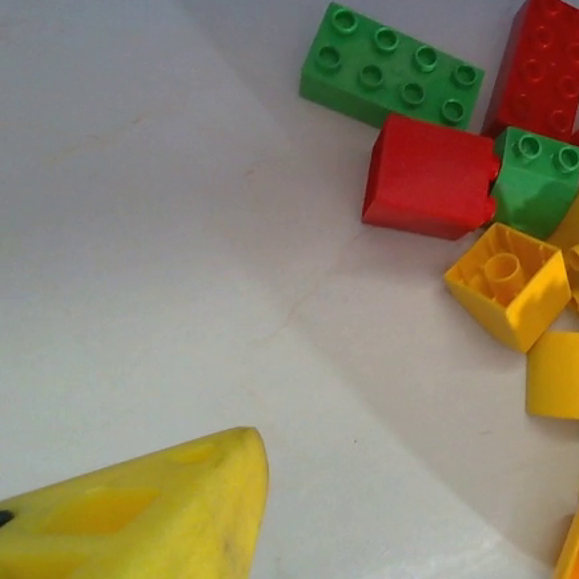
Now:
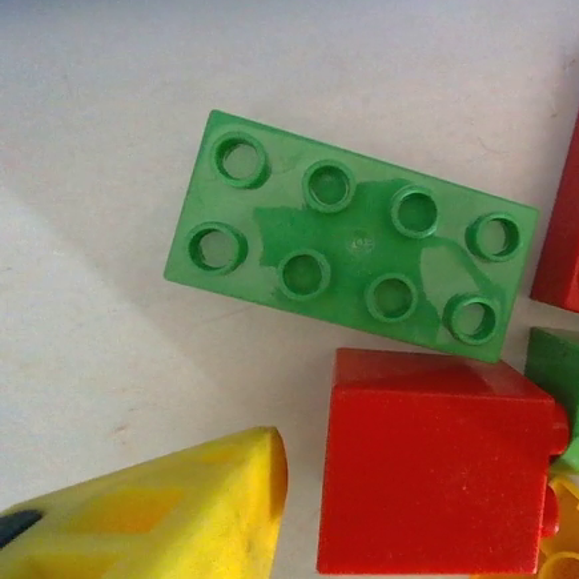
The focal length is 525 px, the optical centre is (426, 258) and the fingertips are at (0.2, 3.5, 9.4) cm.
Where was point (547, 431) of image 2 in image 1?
[488, 149]
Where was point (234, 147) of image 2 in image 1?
[343, 16]
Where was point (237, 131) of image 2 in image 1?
[344, 10]
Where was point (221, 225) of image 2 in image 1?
[334, 47]
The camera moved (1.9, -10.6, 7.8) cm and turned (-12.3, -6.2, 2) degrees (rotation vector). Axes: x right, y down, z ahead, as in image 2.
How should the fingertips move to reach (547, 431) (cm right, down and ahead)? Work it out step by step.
In image 1: (488, 149)
Lens distortion: small
Without the rotation = (488, 149) rotated by (12.3, 6.2, -2) degrees = (547, 17)
Shift in y = 17 - 431 = -414 px
Pixels from centre = 17 - 258 = -241 px
Depth = (focal length · move down - pixels from centre · move ahead) / shift = (525 · (-10.6) - (-241) · 7.8) / (-414) = (-5565 - (-1879.8)) / (-414) = -3685.2 / (-414) = 8.9 cm
Right of the camera = (x - centre x) · depth / focal length = (547 - 426) · 8.9 / 525 = 2.1 cm
Down from the camera = (y - centre y) · depth / focal length = (431 - 258) · 8.9 / 525 = 2.9 cm
From the fingertips = (right, down, depth) - fingertips = (2.1, 2.9, 8.9) - (0.2, 3.5, 9.4) = (1.9, -0.6, -0.5) cm
Between the fingers? yes
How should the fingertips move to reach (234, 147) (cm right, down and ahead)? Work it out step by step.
In image 1: (343, 16)
Lens distortion: small
Without the rotation = (343, 16) rotated by (12.3, 6.2, -2) degrees = (382, -131)
Shift in y = -131 - 147 = -278 px
Pixels from centre = -131 - 258 = -389 px
Depth = (focal length · move down - pixels from centre · move ahead) / shift = (525 · (-10.6) - (-389) · 7.8) / (-278) = (-5565 - (-3034.2)) / (-278) = -2530.8 / (-278) = 9.1 cm
Right of the camera = (x - centre x) · depth / focal length = (234 - 426) · 9.1 / 525 = -3.3 cm
Down from the camera = (y - centre y) · depth / focal length = (147 - 258) · 9.1 / 525 = -1.9 cm
From the fingertips = (right, down, depth) - fingertips = (-3.3, -1.9, 9.1) - (0.2, 3.5, 9.4) = (-3.5, -5.4, -0.3) cm
Between the fingers? no
